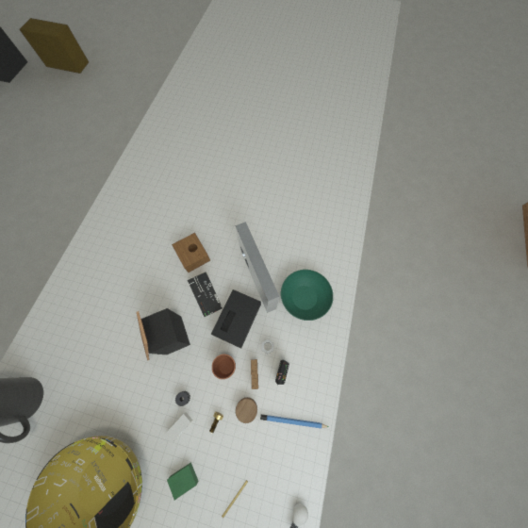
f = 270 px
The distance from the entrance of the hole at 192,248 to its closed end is 3.2 centimeters.
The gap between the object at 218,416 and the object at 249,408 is 2.4 centimeters.
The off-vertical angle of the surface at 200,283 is 75°.
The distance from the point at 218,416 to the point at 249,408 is 6.0 centimeters.
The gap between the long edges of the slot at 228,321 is 1.6 centimeters.
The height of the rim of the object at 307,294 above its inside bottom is 3.2 centimeters.
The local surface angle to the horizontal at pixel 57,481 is 53°.
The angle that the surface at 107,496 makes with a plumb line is 90°.
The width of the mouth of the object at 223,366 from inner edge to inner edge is 4.1 centimeters.
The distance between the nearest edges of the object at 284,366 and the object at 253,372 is 3.3 centimeters.
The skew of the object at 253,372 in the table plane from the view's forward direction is 3°.
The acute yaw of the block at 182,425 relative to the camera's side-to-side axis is 47°.
